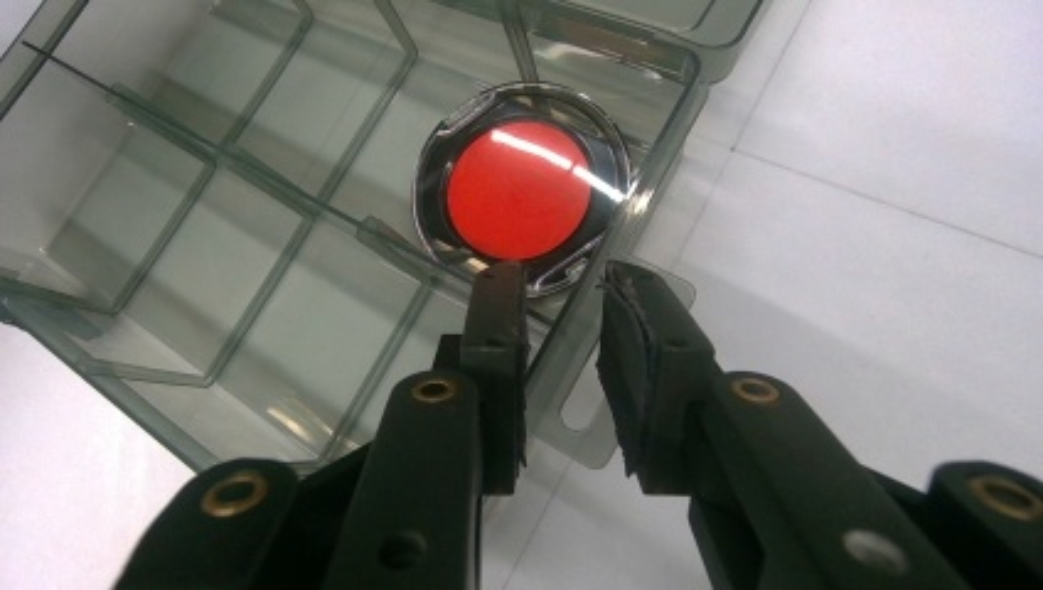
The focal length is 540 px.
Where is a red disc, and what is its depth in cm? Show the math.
Pixel: (520, 197)
Edges: (448, 190), (589, 190)
Size in pixels = 589 - 448 = 141 px
Real size ~ 3.9 cm
Distance = focal length * real size / size in pixels = 540 * 3.9 / 141 = 14.9 cm
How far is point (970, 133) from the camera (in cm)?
13.4
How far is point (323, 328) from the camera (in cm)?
16.1
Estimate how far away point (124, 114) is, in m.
0.196
